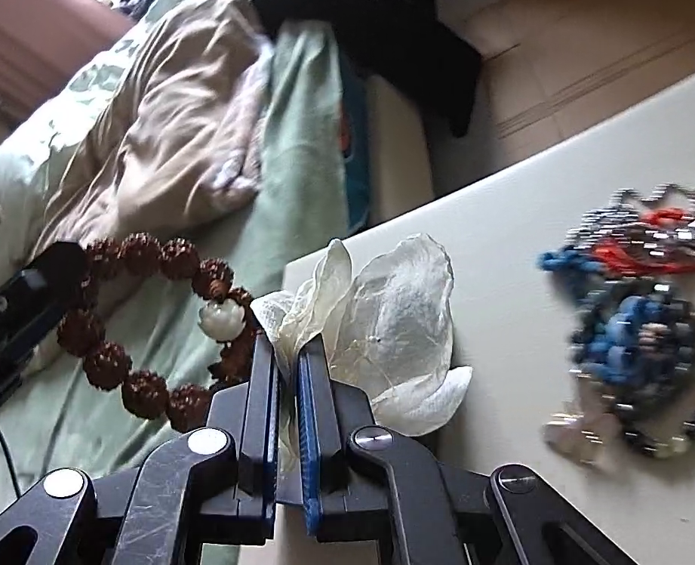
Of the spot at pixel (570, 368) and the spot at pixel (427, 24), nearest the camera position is the spot at pixel (570, 368).
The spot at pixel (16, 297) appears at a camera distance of 13.2 cm.
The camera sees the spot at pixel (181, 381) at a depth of 39.5 cm.
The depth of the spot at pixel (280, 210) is 45.2 cm.
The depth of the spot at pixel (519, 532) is 6.0 cm.
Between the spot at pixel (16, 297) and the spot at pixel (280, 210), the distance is 33.3 cm.
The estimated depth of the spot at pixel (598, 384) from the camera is 17.6 cm.
